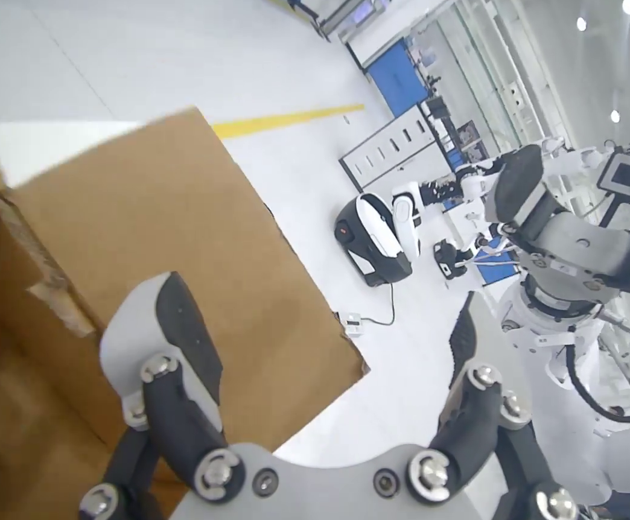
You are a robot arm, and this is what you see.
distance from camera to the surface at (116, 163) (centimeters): 16.7
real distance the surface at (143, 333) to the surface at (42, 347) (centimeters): 21.3
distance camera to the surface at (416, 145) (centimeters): 246.9
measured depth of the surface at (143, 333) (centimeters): 8.4
